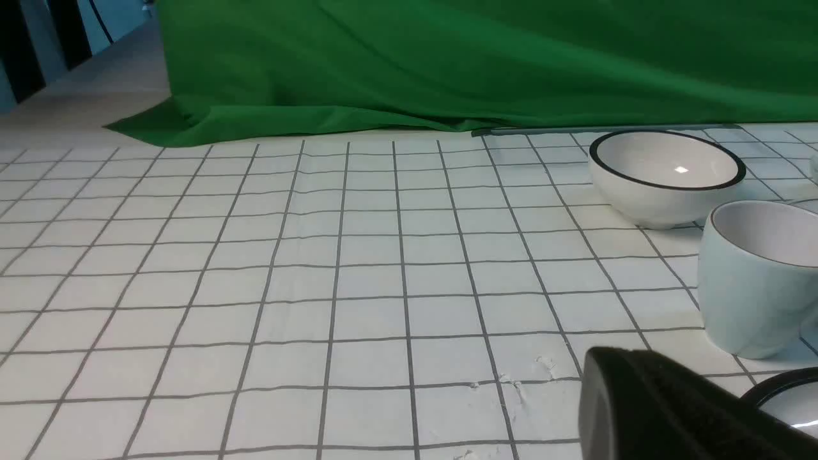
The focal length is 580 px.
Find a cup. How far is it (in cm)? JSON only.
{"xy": [756, 282], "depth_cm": 30.0}
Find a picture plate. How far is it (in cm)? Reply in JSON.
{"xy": [787, 395], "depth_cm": 28.7}
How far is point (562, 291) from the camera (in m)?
0.391
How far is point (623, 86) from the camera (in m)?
0.615
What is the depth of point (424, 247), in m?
0.437
